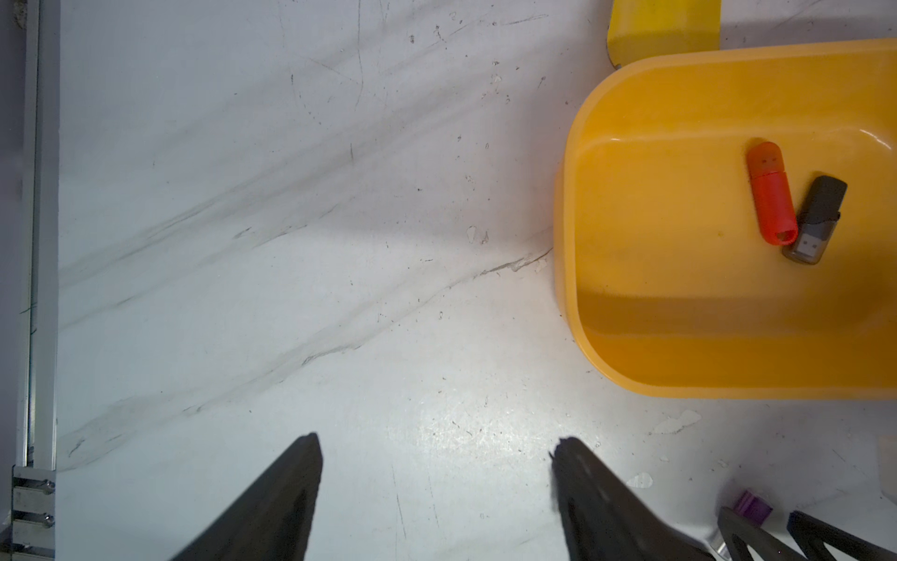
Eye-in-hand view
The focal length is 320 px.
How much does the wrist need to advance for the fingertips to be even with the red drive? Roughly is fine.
approx. 0.15 m
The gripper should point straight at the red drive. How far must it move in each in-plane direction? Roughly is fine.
0.22 m right, 0.04 m up
